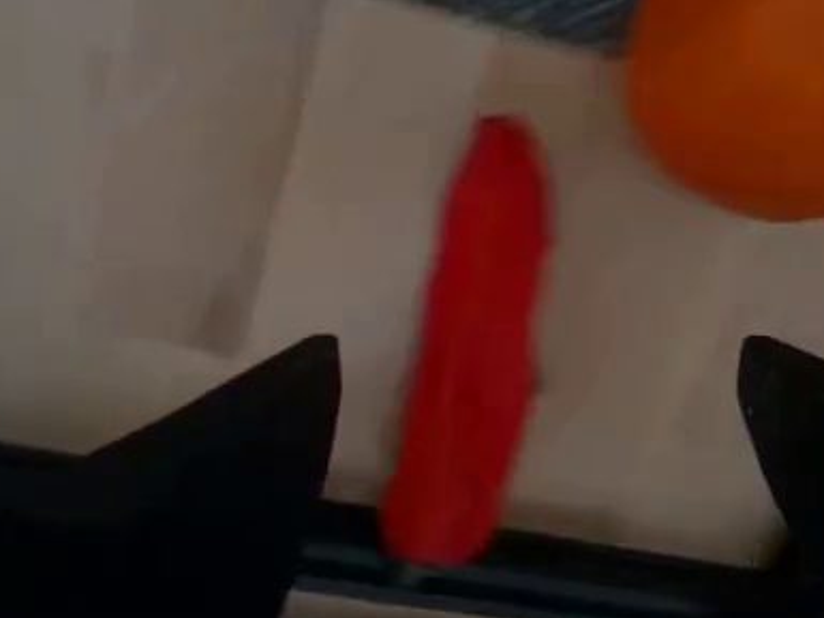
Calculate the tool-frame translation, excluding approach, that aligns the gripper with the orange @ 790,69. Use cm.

5.1 centimetres right, 4.2 centimetres up

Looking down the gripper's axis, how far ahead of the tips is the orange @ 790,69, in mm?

45 millimetres

